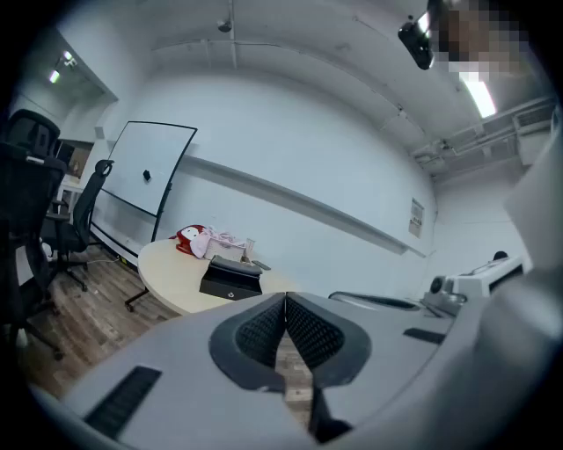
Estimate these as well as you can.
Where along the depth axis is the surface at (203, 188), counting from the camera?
1.233 m
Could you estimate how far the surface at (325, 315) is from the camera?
0.069 m
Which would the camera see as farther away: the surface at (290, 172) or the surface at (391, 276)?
The surface at (391, 276)
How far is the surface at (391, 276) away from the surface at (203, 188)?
2.758 m
